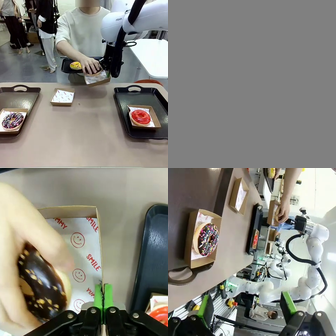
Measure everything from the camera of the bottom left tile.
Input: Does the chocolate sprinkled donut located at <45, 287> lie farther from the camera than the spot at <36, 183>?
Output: No.
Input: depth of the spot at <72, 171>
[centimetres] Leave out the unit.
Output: 29.3
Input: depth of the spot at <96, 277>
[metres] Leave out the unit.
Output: 0.165
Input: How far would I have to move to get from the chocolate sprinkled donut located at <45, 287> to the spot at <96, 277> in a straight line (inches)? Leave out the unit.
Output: 2.3
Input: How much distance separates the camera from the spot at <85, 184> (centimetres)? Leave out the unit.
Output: 29.6
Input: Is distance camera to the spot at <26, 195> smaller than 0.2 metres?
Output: No.
